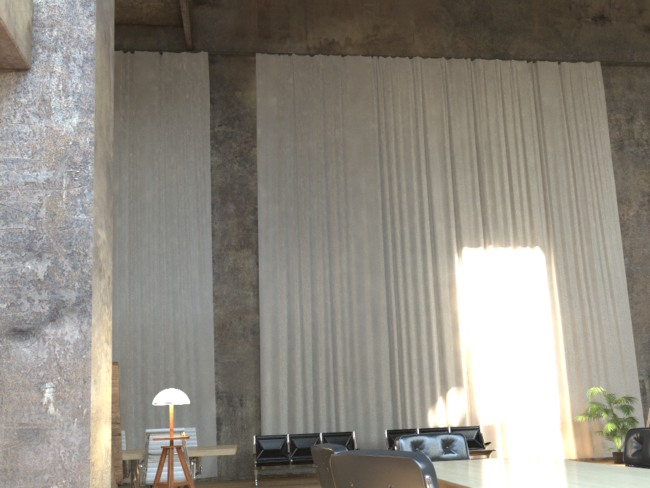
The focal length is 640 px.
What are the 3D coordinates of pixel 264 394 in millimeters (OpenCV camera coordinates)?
(-1151, 2866, 12007)

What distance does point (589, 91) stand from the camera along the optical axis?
14.7 meters

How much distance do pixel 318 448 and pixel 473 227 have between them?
10.4 metres

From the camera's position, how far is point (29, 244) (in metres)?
3.93

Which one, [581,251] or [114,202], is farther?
[581,251]

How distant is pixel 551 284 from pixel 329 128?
564 centimetres

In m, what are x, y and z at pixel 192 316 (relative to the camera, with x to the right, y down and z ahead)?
(-2.57, 1.40, 12.29)

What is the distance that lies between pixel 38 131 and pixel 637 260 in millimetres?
13030

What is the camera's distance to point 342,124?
1379 cm

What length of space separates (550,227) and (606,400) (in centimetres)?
374

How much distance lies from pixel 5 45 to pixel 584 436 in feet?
40.2

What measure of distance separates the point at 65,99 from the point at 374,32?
37.3 ft

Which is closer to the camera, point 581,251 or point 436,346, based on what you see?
point 436,346

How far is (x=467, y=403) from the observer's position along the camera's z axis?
12.5 metres

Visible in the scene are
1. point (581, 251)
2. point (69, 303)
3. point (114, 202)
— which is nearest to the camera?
point (69, 303)

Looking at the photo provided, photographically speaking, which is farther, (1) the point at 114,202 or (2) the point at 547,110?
(2) the point at 547,110

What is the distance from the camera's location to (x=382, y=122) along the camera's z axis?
13837mm

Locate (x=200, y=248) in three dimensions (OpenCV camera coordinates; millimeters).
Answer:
(-2450, 96, 12687)

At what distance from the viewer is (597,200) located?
14.0m

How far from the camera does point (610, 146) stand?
568 inches

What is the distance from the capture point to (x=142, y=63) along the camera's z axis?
13589mm

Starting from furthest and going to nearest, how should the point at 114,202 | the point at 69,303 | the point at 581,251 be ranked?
the point at 581,251 → the point at 114,202 → the point at 69,303

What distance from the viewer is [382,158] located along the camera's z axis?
44.7 feet
